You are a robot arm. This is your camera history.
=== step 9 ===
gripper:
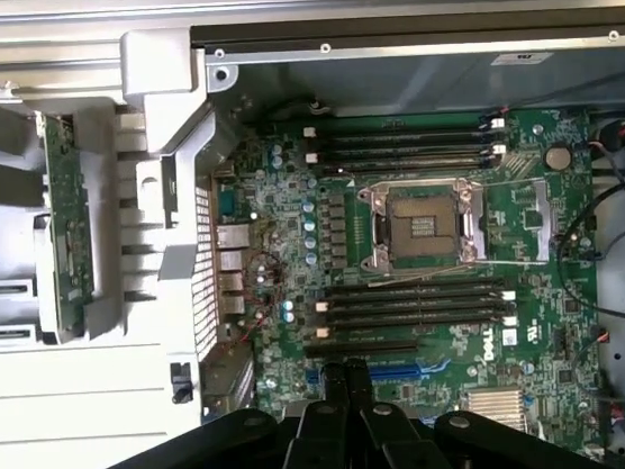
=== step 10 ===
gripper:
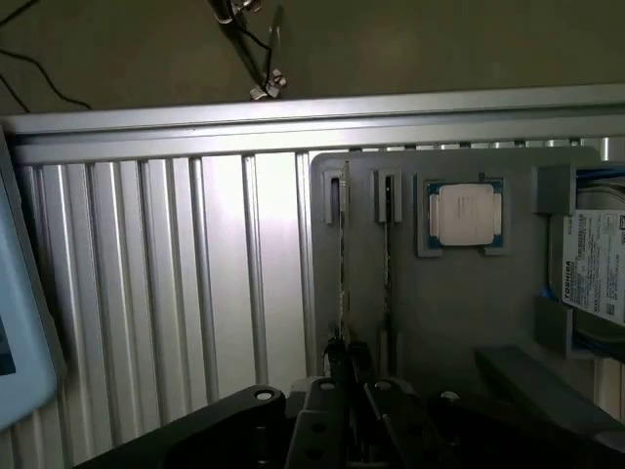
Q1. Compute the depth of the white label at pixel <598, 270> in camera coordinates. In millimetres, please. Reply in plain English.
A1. That's 218 millimeters.

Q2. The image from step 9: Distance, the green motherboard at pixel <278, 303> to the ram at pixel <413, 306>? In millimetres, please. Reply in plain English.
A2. About 109 millimeters, straight-line.

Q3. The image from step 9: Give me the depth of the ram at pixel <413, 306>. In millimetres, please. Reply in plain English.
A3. 357 millimeters from the camera.

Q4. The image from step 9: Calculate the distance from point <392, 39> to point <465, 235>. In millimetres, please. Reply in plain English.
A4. Around 193 millimeters, point to point.

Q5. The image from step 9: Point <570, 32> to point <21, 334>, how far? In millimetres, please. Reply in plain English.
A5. I get 418 millimeters.

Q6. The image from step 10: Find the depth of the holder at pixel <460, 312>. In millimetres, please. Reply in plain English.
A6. It's 277 millimeters away.

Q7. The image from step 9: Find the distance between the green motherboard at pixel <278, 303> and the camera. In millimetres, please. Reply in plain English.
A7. Roughly 359 millimeters from the viewpoint.

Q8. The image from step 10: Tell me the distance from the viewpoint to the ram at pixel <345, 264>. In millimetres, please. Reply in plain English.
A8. Approximately 270 millimeters.

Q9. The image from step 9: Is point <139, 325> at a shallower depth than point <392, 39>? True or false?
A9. false

